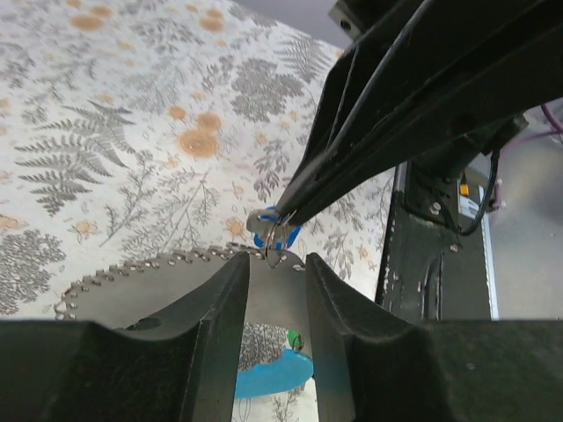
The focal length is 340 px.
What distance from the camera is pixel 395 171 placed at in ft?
1.484

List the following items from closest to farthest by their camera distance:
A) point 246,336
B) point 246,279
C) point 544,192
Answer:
1. point 246,279
2. point 246,336
3. point 544,192

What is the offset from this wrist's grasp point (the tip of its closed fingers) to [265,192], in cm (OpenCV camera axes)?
(-1.6, -4.3, 22.0)

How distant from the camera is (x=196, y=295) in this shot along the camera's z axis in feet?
0.312

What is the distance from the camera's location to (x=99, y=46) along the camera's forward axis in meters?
0.441

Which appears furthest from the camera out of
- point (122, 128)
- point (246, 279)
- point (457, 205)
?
point (457, 205)

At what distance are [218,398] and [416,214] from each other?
14.66 inches

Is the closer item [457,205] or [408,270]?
[408,270]

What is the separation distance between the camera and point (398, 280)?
0.347 metres

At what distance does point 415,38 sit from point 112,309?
0.180 meters

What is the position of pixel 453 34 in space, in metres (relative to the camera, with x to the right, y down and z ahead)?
(0.048, -0.051, 0.095)

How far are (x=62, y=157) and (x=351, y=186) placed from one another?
12.22 inches

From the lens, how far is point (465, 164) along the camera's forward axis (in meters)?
0.428

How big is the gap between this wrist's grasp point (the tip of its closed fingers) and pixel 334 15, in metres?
0.111

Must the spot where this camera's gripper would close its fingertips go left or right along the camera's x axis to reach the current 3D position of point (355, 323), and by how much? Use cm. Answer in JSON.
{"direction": "right", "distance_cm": 2.0}

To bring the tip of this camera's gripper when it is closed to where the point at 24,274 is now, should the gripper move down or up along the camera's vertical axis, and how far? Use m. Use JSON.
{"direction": "down", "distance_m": 0.026}

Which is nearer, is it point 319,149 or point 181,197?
point 319,149

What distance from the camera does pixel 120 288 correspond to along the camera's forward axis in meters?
0.172

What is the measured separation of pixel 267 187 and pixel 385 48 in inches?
9.81

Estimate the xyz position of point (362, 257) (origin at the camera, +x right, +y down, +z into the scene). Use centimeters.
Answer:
(8.2, 4.3, 35.3)

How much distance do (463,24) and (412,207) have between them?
33.4cm

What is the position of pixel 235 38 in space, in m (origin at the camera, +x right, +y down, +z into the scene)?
(-0.077, -0.284, 0.544)

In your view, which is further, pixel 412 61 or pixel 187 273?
pixel 187 273

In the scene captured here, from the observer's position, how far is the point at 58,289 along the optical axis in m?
0.257

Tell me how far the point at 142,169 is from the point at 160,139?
4.8 cm

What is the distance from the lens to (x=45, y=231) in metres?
0.280

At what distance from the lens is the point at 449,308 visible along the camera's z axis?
0.340 metres
